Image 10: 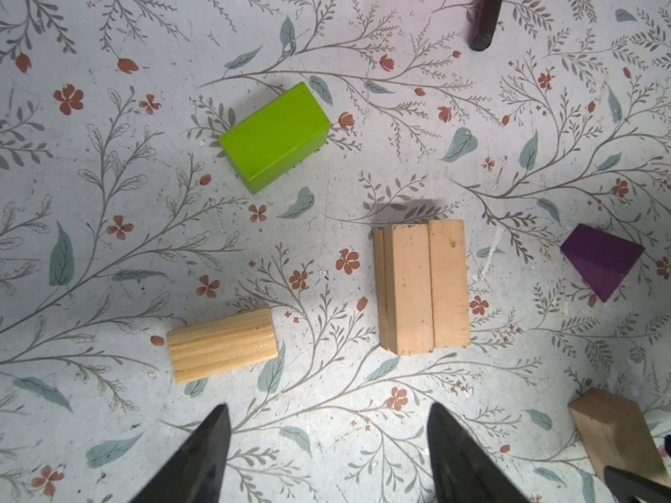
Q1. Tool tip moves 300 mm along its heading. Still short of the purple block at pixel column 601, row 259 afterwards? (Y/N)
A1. N

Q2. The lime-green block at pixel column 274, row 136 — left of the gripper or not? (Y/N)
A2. Y

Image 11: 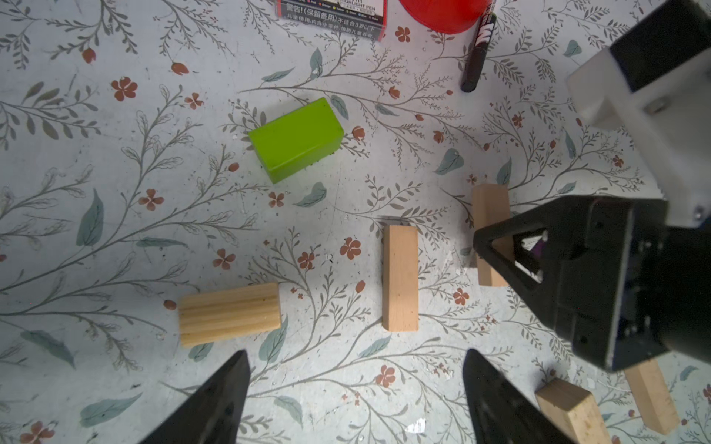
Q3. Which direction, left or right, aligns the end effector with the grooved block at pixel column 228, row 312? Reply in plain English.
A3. To center on the grooved block at pixel column 228, row 312, the arm must translate left.

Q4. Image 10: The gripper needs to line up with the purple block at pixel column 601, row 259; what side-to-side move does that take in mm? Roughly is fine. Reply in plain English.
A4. The TCP must translate sideways to align with the purple block at pixel column 601, row 259, by 206 mm right.

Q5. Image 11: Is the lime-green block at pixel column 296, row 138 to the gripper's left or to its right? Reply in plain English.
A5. Relative to the gripper, the lime-green block at pixel column 296, row 138 is on the left.

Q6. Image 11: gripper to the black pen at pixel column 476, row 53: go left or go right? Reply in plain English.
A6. For alignment with the black pen at pixel column 476, row 53, the direction of travel is right.

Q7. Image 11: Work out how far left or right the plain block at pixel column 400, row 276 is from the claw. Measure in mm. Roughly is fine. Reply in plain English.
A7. Measured sideways from the fingers, the position of the plain block at pixel column 400, row 276 is 36 mm right.

